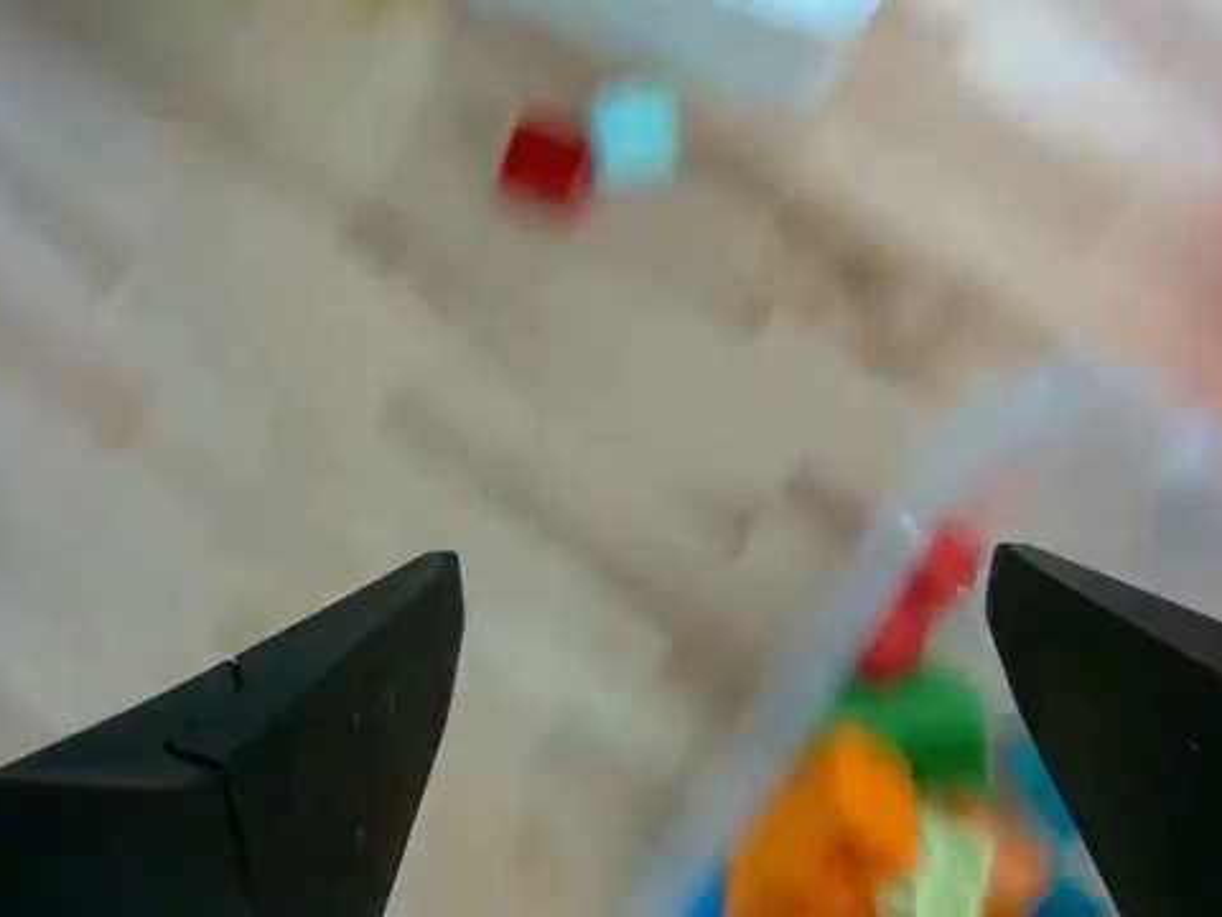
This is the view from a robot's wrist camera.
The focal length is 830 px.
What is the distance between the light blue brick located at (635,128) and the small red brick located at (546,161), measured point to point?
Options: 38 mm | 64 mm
38 mm
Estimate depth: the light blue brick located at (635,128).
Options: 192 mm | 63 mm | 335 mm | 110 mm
335 mm
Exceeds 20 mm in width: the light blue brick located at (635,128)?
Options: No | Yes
Yes
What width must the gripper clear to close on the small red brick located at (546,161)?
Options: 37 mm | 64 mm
37 mm
